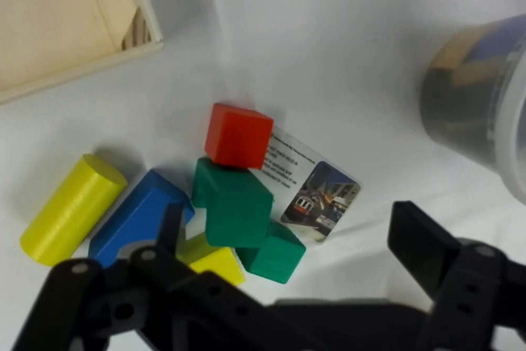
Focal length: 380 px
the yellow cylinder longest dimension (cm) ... 6.4
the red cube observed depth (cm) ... 21.0
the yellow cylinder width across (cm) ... 2.7
